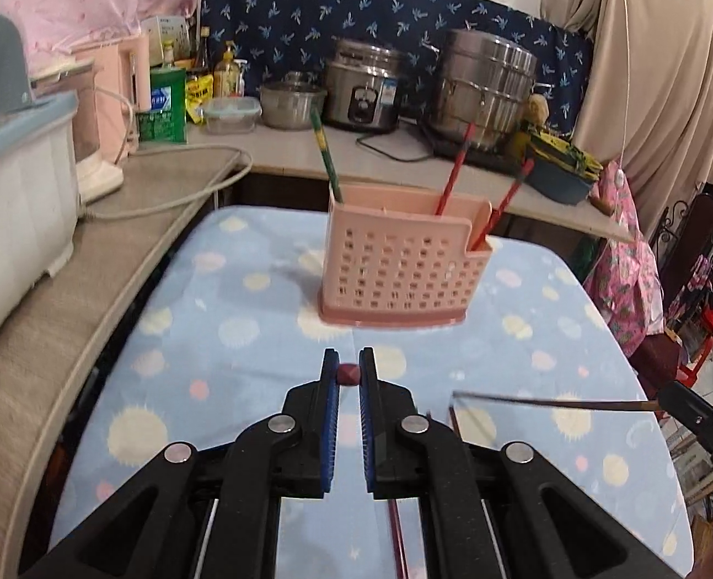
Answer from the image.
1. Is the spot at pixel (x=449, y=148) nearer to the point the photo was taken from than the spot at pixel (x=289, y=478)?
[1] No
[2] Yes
[1]
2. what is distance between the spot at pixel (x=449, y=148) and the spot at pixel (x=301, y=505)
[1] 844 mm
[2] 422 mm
[1]
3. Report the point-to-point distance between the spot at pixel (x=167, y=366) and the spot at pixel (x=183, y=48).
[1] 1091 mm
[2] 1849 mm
[1]
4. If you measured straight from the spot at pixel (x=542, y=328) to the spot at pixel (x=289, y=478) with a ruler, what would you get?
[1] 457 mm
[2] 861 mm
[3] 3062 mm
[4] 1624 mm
[1]
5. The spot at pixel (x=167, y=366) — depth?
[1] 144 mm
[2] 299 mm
[2]
